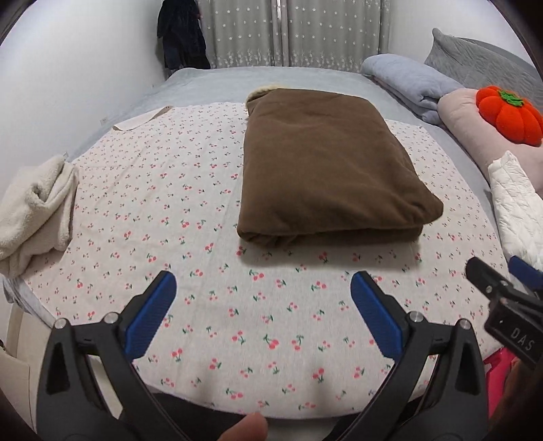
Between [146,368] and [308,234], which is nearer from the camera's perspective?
[146,368]

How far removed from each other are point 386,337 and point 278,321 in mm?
152

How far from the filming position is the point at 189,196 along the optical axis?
13.20 inches

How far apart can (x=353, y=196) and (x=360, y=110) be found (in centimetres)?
21.1

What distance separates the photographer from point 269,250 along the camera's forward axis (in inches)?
10.39

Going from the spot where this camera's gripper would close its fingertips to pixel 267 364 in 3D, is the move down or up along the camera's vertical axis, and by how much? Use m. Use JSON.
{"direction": "down", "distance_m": 0.115}

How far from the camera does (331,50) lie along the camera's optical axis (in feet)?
5.560

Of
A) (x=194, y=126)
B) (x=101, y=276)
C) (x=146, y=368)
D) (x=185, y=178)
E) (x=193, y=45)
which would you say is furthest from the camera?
(x=193, y=45)

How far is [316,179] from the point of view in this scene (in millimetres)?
237

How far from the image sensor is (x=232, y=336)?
0.195 meters

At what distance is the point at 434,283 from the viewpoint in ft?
0.689

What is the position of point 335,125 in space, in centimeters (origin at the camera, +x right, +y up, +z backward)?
(11.6, 15.0, -30.6)

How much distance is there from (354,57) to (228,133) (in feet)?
7.610

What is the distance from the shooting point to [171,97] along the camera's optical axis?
76.9 centimetres

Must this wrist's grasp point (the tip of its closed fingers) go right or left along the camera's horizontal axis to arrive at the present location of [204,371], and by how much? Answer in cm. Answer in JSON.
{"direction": "left", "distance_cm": 6.3}

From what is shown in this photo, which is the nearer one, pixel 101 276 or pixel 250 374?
pixel 250 374

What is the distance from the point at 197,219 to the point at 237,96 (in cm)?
60.9

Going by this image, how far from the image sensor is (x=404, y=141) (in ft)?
1.537

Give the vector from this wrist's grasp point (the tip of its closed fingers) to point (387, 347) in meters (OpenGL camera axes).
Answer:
(0.054, -0.022, 0.064)

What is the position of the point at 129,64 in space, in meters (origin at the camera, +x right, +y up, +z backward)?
(-1.171, 1.320, -1.168)

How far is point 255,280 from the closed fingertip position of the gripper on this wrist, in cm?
11.6

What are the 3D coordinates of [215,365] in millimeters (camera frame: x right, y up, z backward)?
(-51, -154, -173)

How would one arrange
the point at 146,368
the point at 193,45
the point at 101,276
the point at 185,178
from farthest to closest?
the point at 193,45 > the point at 185,178 > the point at 101,276 > the point at 146,368

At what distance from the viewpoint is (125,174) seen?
39.0 centimetres

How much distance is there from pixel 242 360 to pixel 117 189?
0.394 meters

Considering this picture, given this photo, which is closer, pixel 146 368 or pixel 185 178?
pixel 146 368

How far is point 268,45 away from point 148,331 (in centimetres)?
250.6
